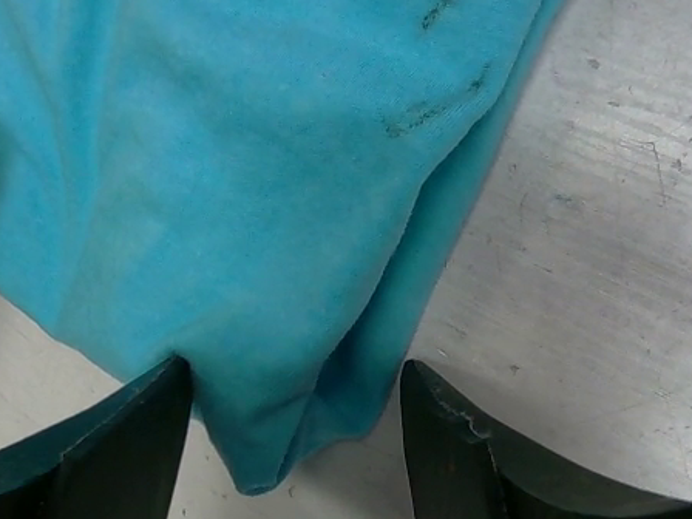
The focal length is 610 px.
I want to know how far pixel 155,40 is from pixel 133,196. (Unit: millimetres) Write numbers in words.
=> thirty-seven millimetres
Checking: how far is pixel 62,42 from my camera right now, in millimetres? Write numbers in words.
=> one hundred sixty-seven millimetres
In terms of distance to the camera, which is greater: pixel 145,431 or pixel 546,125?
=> pixel 546,125
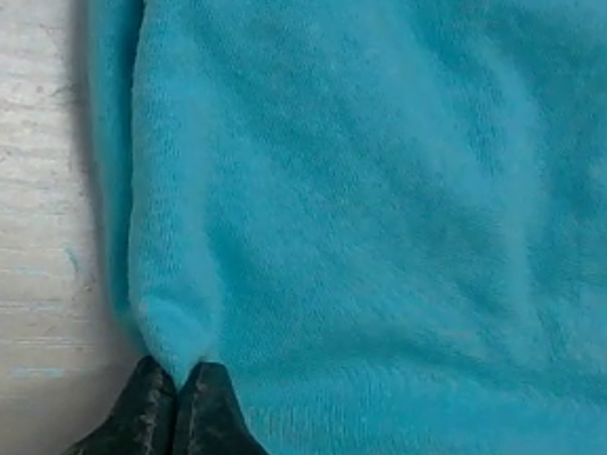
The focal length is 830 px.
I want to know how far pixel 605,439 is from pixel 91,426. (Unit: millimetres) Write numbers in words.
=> one hundred ten millimetres
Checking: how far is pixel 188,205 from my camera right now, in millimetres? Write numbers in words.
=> one hundred thirty-nine millimetres
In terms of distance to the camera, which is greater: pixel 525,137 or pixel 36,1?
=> pixel 525,137
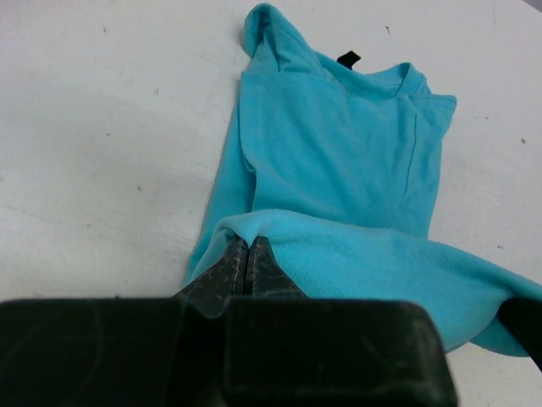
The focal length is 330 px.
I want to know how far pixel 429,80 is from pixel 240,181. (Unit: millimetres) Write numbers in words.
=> two hundred fifty-three millimetres
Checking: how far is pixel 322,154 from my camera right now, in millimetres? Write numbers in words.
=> two hundred seventy-nine millimetres
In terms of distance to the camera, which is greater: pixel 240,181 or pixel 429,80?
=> pixel 429,80
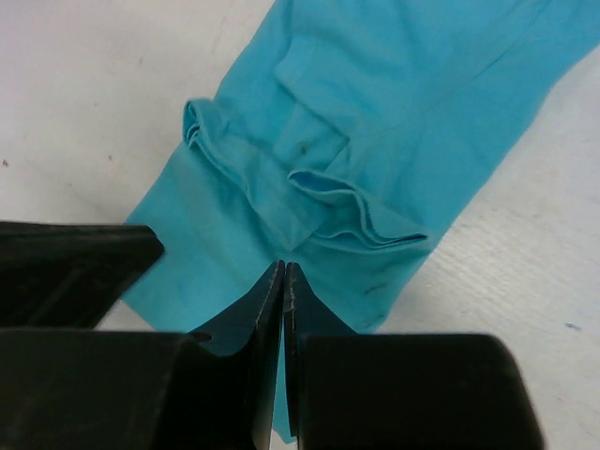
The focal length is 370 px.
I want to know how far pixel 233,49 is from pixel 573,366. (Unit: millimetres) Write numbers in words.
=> three hundred sixteen millimetres
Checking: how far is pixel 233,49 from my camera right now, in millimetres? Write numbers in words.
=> two hundred seventy-seven millimetres
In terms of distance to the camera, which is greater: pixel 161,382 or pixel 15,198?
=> pixel 15,198
